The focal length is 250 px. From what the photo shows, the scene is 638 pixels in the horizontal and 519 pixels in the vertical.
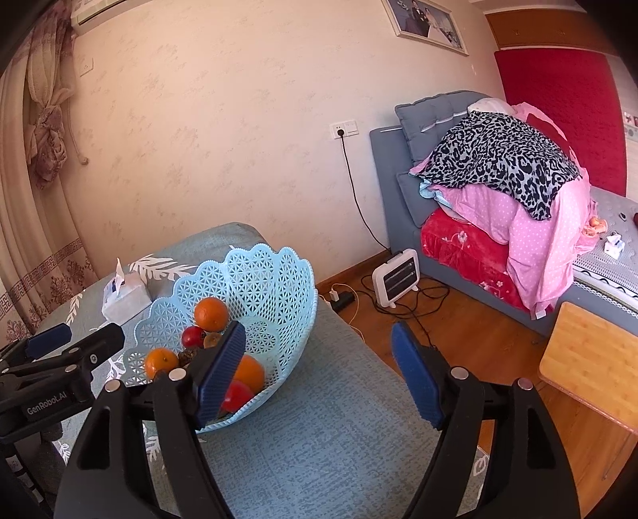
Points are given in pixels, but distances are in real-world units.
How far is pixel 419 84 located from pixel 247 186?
1.457 metres

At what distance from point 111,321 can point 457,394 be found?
0.460 metres

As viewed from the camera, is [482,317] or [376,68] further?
[376,68]

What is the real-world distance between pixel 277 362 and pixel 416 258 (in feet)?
4.132

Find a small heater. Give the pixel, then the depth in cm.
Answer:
[397, 277], 125.0 cm

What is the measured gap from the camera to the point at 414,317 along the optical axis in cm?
116.2

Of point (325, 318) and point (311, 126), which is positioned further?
point (311, 126)

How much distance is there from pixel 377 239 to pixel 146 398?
1.617 m

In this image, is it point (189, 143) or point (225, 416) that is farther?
point (189, 143)

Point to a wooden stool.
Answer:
(594, 355)

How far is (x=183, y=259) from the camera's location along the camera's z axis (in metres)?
0.477

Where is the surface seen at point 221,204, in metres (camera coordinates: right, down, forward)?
(-0.457, -0.281, 1.106)

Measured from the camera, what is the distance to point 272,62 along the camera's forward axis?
0.946m

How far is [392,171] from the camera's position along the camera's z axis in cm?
132.7

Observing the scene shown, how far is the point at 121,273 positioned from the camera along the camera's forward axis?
35.5 cm

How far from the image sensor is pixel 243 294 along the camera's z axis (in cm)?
27.5

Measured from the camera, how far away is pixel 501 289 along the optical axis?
0.877 metres

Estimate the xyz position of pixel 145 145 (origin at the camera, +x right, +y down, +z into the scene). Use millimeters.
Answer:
(-791, -540, 843)

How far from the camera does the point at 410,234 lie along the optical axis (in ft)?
4.580

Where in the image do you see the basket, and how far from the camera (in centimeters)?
(279,279), 25.0 centimeters
